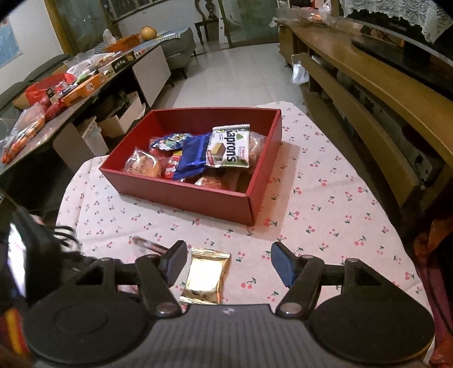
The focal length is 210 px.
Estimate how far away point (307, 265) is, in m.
0.084
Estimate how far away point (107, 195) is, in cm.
38.6
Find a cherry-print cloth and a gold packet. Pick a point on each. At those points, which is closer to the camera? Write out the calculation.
Cherry-print cloth: pixel (318, 207), depth ≈ 28.4 cm
Gold packet: pixel (203, 288), depth ≈ 24.0 cm
Compare the depths: 24.0 < 28.4
Closer: gold packet
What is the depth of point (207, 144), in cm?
33.0
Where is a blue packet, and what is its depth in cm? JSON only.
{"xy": [192, 161], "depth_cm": 31.7}
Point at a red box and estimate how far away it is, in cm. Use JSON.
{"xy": [225, 205], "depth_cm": 26.5}
